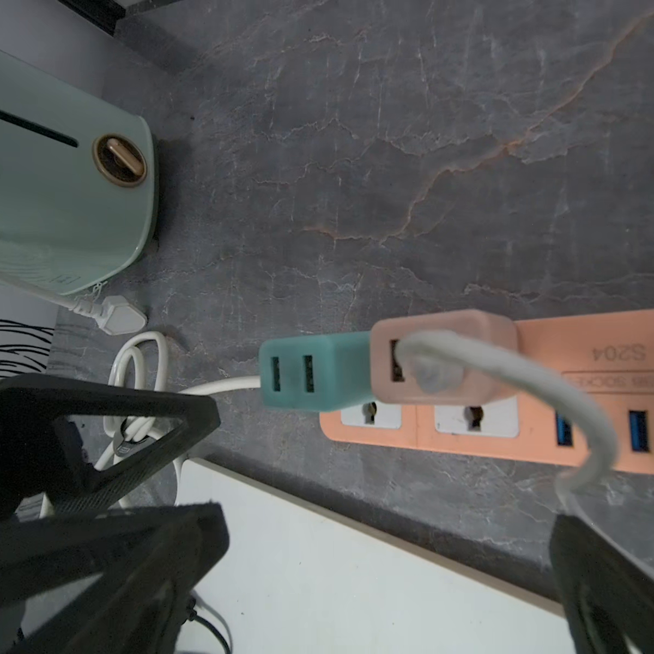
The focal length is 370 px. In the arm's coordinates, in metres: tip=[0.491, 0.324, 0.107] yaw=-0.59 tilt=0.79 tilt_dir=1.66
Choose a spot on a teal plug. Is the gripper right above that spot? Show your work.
Teal plug: pixel (311, 374)
Going straight down, the gripper lands at: (483, 463)
Error right in the image ≈ -0.038 m
Error up in the image ≈ 0.039 m
Image right, in the arm's axes = (cos(yaw), sin(yaw)) = (cos(-0.59), sin(-0.59)) = (0.831, -0.556)
Image up, in the arm's axes = (-sin(yaw), cos(yaw)) = (0.556, 0.831)
Move = error right × image right + error up × image up = -0.038 × (0.831, -0.556) + 0.039 × (0.556, 0.831) = (-0.010, 0.054) m
New position = tip + move = (0.491, 0.324) + (-0.010, 0.054) = (0.481, 0.378) m
Length of the move = √((-0.010)² + 0.054²) = 0.055 m
Lined up (within 0.02 m)? 0.055 ≥ 0.02, so no
